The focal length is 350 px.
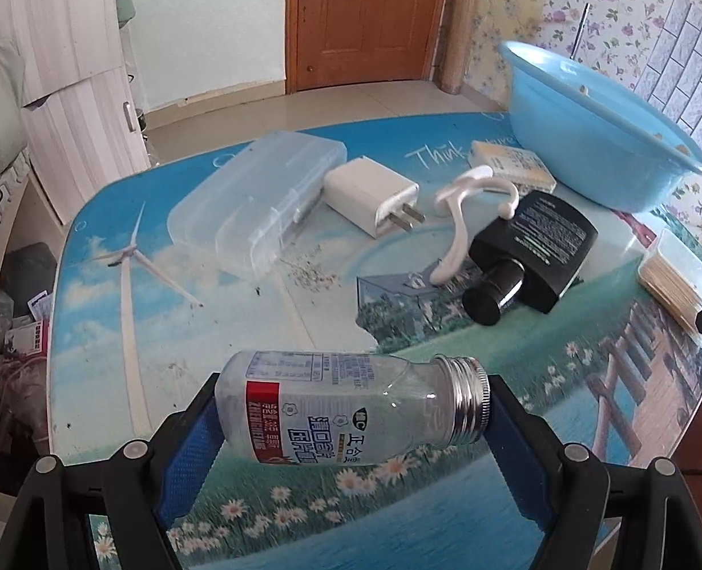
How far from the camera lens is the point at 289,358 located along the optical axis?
10.3 centimetres

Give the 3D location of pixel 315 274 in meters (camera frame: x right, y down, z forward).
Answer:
(-0.019, -0.006, 0.187)

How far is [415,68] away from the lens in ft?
5.67

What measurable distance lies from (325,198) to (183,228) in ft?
0.29

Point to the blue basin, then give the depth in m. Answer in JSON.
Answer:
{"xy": [597, 141], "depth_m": 0.202}

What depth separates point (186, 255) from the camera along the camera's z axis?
190mm

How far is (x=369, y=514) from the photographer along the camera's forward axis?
11.4 cm

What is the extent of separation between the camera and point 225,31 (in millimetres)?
1139

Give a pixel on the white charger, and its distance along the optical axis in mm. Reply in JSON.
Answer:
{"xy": [375, 198], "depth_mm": 189}

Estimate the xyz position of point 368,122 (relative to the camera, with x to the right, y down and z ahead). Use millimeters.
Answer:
(16, -152, 304)

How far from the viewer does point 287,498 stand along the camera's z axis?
4.59 inches

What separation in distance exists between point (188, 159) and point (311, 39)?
1524 mm

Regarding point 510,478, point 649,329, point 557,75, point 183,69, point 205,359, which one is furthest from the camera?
point 183,69

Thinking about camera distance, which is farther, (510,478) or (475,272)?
(475,272)

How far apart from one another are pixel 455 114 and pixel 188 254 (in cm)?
30.4

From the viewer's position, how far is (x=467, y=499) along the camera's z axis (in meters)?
0.12

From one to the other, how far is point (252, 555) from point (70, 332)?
153 mm

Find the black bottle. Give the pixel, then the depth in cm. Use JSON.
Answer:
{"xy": [535, 255], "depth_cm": 17.2}

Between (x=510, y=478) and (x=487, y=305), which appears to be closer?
(x=510, y=478)

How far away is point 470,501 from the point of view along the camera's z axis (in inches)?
4.62
